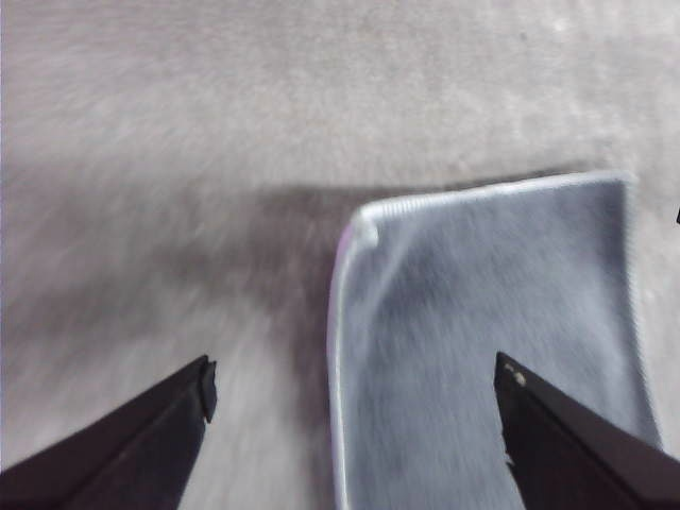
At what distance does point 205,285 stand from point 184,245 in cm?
1.5

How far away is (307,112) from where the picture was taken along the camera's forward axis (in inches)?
7.71

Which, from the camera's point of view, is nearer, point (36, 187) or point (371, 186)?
point (36, 187)

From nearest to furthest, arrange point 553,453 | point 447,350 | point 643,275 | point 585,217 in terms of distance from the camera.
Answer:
point 553,453
point 447,350
point 585,217
point 643,275

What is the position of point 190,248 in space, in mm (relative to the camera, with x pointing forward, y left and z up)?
(164, 55, 2)

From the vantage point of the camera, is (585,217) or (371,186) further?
(585,217)

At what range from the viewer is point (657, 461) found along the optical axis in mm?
80

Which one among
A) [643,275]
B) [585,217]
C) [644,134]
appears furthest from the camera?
[644,134]

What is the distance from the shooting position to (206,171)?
0.171m

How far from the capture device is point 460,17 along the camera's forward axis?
253 millimetres

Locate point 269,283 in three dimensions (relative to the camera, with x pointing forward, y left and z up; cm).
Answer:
(17.8, 3.1, -1.1)

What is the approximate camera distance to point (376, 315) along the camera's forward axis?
0.201 m

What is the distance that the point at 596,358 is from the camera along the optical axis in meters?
0.277

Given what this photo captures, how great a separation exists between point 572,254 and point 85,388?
0.247 meters

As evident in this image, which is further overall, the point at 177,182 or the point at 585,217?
the point at 585,217

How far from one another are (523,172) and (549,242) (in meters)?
0.042

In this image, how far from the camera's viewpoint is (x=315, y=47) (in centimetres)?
20.2

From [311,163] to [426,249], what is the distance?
66 mm

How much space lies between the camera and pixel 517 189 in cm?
25.8

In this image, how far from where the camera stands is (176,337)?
15.8cm

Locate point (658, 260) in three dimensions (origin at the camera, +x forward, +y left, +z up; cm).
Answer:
(33.0, -20.7, -0.5)

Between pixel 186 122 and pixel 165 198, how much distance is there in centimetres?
2.8

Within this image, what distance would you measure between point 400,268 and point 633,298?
0.184 meters
